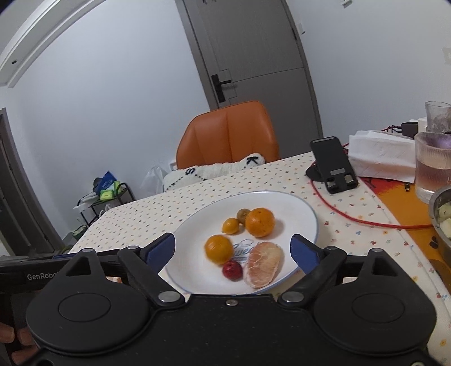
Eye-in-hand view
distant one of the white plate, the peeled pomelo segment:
white plate
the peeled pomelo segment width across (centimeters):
3.6
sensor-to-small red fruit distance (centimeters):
23.5
